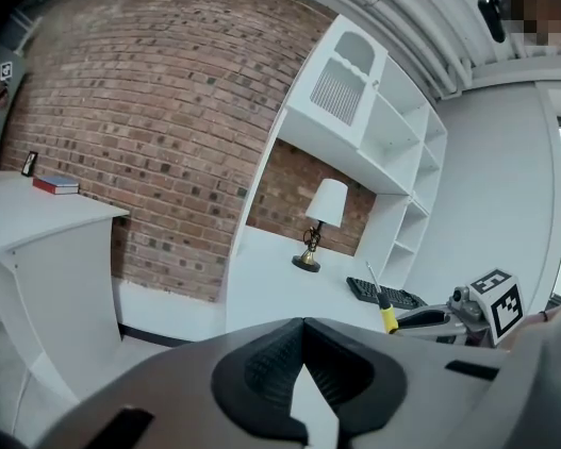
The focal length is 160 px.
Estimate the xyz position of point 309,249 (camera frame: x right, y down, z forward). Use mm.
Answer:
(122, 107, 671)

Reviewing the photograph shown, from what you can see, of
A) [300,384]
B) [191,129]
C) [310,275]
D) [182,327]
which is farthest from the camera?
[182,327]

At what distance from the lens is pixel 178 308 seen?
76.6 centimetres

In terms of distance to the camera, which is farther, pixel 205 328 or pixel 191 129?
pixel 205 328

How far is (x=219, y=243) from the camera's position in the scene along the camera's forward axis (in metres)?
0.790

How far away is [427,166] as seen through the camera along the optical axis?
2.578ft

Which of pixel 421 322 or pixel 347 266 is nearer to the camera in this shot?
pixel 421 322

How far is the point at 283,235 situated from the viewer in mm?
865

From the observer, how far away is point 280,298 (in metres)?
0.355

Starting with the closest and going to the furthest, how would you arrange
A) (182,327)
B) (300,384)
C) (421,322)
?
1. (421,322)
2. (300,384)
3. (182,327)

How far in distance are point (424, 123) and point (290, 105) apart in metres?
0.825

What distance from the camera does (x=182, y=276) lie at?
30.04 inches

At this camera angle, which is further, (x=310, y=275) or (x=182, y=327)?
(x=182, y=327)

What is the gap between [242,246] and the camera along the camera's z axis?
67.1 cm

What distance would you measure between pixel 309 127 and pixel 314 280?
0.555 metres

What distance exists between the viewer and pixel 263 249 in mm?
742

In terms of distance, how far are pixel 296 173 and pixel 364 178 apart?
35.7 cm

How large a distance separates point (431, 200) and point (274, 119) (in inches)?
40.57

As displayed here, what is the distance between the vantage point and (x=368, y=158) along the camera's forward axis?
1.872 ft

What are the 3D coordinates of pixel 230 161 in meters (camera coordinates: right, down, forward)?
(-0.238, -0.300, 0.740)

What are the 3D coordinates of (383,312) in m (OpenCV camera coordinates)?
(0.136, 0.117, 0.169)

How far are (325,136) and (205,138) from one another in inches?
20.96

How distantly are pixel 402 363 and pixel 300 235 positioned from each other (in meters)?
0.857
